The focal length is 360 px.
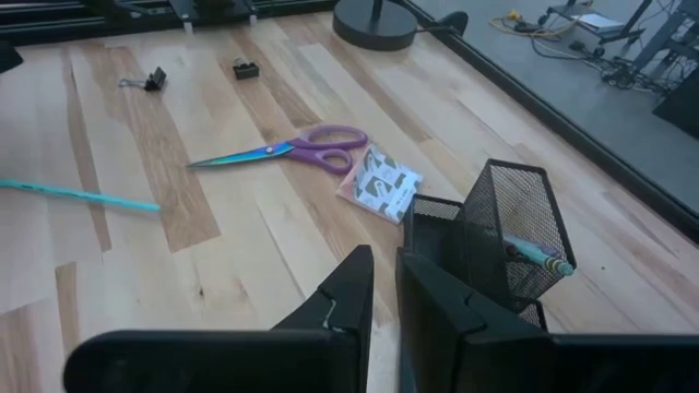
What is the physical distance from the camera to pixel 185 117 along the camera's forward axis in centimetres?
43.8

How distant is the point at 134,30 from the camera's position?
535mm

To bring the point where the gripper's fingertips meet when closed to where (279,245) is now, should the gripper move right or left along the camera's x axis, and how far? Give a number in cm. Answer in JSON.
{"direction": "left", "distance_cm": 8.1}

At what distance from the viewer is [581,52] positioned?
2.84m

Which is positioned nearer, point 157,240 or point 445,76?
point 157,240

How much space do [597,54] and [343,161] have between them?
3.27 meters

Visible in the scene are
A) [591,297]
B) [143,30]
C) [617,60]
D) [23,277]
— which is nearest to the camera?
[23,277]

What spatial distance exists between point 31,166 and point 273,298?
0.955 feet

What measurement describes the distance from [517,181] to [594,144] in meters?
0.27

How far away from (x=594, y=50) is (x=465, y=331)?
3579 millimetres

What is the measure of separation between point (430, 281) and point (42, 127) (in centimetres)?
49.3

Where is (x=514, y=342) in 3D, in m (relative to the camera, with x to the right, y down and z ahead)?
(0.021, 0.018, 0.045)

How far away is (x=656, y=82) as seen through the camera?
2.63 meters

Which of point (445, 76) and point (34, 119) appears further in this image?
point (445, 76)

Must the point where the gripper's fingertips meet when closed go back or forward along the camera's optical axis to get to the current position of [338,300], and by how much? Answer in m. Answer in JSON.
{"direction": "back", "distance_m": 0.040}

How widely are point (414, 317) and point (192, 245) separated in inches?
11.63

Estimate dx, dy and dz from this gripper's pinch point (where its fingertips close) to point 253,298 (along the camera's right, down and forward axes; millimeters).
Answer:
(-95, 68, 198)

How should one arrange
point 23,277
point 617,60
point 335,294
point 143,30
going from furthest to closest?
1. point 617,60
2. point 143,30
3. point 23,277
4. point 335,294

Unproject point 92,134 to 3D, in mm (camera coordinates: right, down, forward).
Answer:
(-294, -73, 398)

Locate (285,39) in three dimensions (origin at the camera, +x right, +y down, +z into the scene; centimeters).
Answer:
(-10.9, -26.5, 58.7)

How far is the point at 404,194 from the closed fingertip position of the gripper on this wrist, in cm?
29.5

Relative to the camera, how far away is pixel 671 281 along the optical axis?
383 mm

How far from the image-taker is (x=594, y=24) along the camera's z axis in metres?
2.87

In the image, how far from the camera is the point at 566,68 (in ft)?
8.75

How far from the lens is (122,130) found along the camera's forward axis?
408 mm

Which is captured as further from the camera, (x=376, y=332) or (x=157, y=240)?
(x=157, y=240)

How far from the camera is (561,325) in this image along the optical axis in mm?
332
